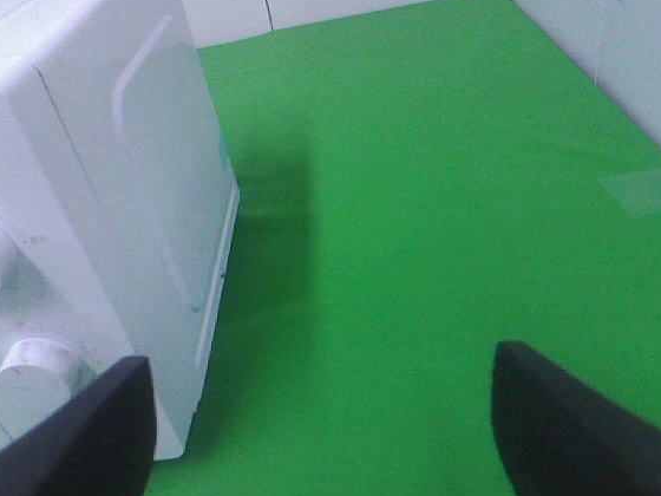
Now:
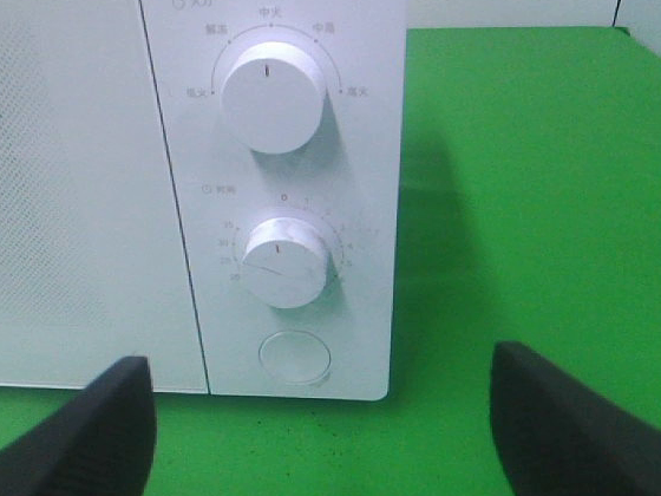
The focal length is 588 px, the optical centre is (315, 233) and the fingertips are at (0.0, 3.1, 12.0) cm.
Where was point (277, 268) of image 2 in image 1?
[25, 385]
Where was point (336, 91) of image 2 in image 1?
[21, 242]
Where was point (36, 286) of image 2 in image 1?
out of view
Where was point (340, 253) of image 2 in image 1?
[88, 356]
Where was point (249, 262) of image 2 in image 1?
out of view
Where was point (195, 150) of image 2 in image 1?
out of view
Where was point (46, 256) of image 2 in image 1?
out of view
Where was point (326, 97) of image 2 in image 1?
[12, 249]
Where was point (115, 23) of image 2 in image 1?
out of view
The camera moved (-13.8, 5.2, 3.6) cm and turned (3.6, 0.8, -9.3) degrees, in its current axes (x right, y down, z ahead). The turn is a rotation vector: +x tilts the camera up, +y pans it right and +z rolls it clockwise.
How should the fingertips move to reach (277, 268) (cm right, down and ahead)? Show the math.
In image 1: (25, 385)
Lens distortion: small
With the camera's turn undone = (25, 385) rotated by (-3.6, -0.8, 9.3) degrees = (-14, 375)
Disparity in x = -14 - 277 = -291 px
Pixels from centre = -14 - 315 = -329 px
Depth = (focal length * move right - pixels from centre * move ahead) / disparity = (588 * (-13.8) - (-329) * 3.6) / (-291) = (-8114.4 - (-1184.4)) / (-291) = -6930 / (-291) = 23.8 cm
Right of the camera = (x - centre x) * depth / focal length = (277 - 315) * 23.8 / 588 = -1.5 cm
Down from the camera = (y - centre y) * depth / focal length = (268 - 233) * 23.8 / 588 = 1.4 cm
From the fingertips = (right, down, depth) - fingertips = (-1.5, 1.4, 23.8) - (0.0, 3.1, 12.0) = (-1.5, -1.7, 11.8) cm
Is that point where the fingertips would close? no
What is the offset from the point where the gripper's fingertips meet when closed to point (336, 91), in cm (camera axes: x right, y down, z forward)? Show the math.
In image 1: (21, 242)
Lens distortion: small
With the camera's turn undone = (21, 242) rotated by (-3.6, -0.8, 9.3) degrees = (10, 230)
Disparity in x = 10 - 336 = -326 px
Pixels from centre = 10 - 315 = -305 px
Depth = (focal length * move right - pixels from centre * move ahead) / disparity = (588 * (-13.8) - (-305) * 3.6) / (-326) = (-8114.4 - (-1098)) / (-326) = -7016.4 / (-326) = 21.5 cm
Right of the camera = (x - centre x) * depth / focal length = (336 - 315) * 21.5 / 588 = 0.8 cm
Down from the camera = (y - centre y) * depth / focal length = (91 - 233) * 21.5 / 588 = -5.2 cm
From the fingertips = (right, down, depth) - fingertips = (0.8, -5.2, 21.5) - (0.0, 3.1, 12.0) = (0.8, -8.3, 9.5) cm
Is that point where the fingertips would close? no
